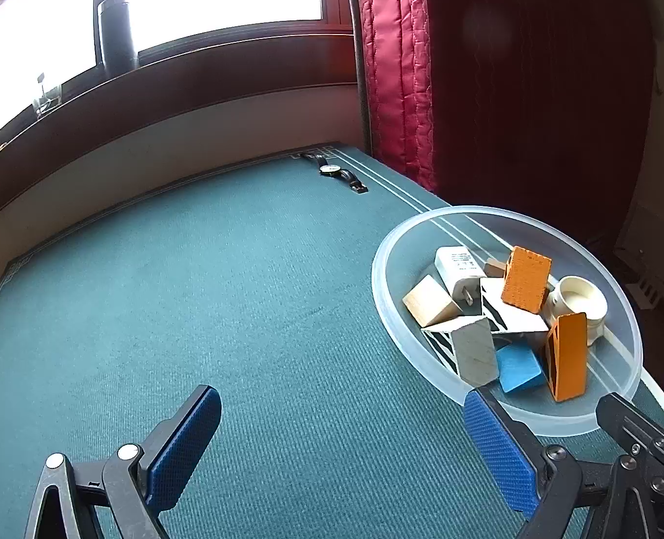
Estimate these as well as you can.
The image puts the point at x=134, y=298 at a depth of 239 millimeters.
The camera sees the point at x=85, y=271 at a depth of 286 millimeters.
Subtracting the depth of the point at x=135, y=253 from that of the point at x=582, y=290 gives -112 millimeters.
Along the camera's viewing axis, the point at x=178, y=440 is 67 millimeters out.
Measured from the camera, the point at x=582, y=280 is 188 millimeters away.
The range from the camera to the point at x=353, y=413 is 152 millimeters.
